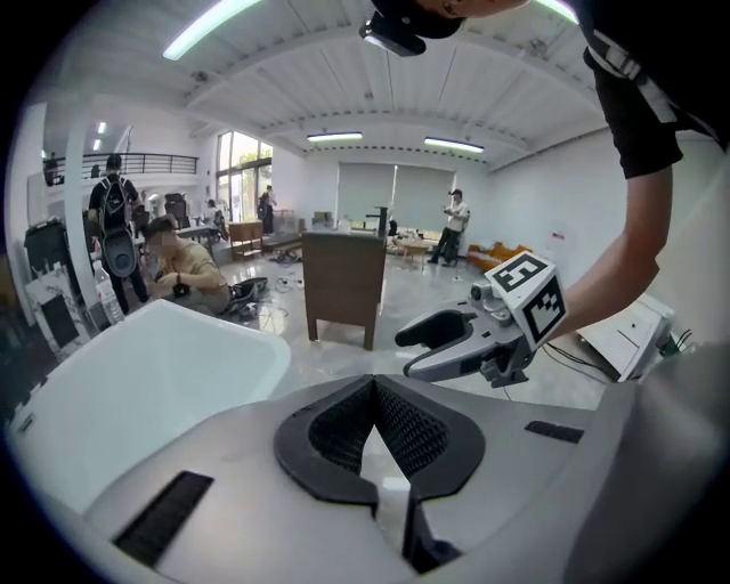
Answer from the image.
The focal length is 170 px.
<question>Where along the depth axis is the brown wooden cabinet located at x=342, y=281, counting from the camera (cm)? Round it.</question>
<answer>The depth is 102 centimeters.</answer>
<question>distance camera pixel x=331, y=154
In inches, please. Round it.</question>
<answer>167 inches from the camera.</answer>
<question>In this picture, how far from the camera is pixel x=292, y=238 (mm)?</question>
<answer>4333 millimeters or so.</answer>
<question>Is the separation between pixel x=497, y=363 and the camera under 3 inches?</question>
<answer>No</answer>
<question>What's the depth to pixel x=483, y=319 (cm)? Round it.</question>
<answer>Pixel x=483, y=319 sits about 18 centimeters away.</answer>
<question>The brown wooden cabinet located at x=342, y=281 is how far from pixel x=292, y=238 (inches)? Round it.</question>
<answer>About 160 inches, straight-line.</answer>
